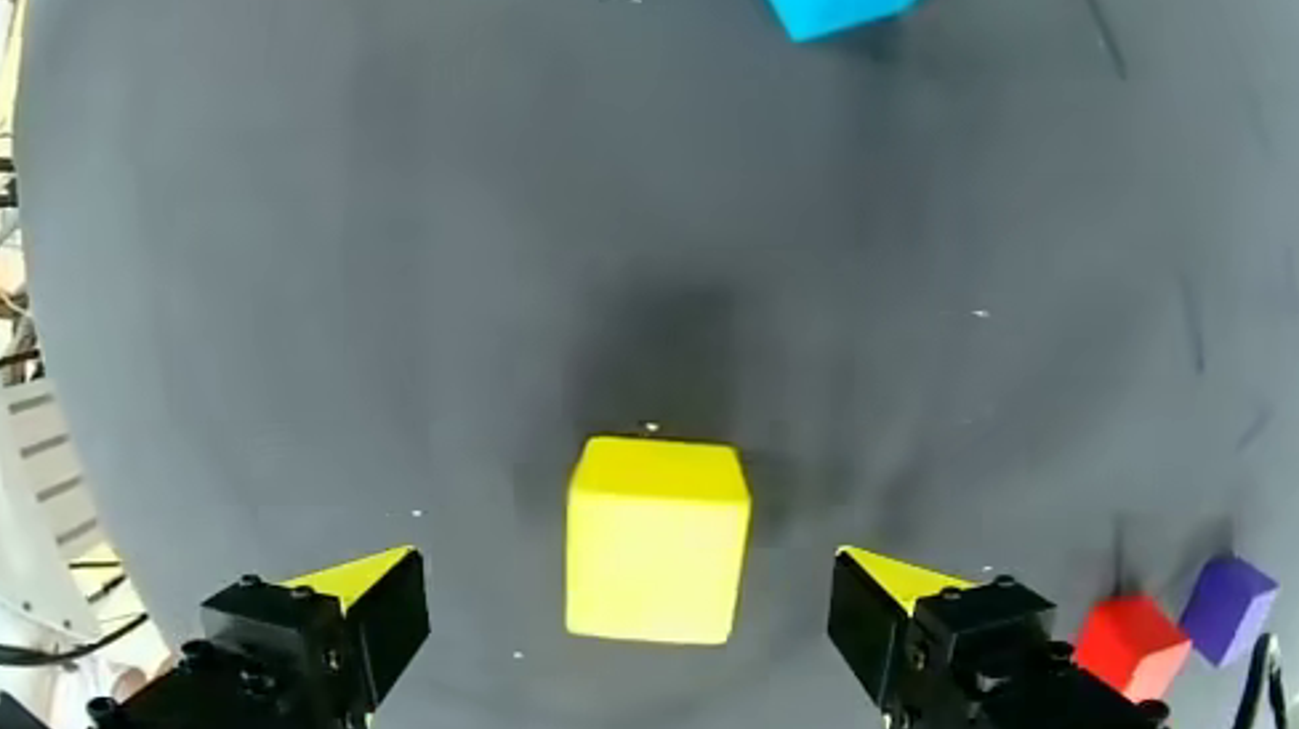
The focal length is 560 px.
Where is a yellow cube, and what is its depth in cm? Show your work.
Position in the image: (658, 509)
Edges: (568, 533), (743, 548)
Size in pixels = sqrt((743 - 568)^2 + (548 - 533)^2) = 176 px
Actual size ≈ 2.9 cm
Depth = focal length * actual size / size in pixels = 560 * 2.9 / 176 = 9.2 cm
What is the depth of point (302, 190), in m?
0.114
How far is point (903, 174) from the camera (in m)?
0.106
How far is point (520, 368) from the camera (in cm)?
11.8
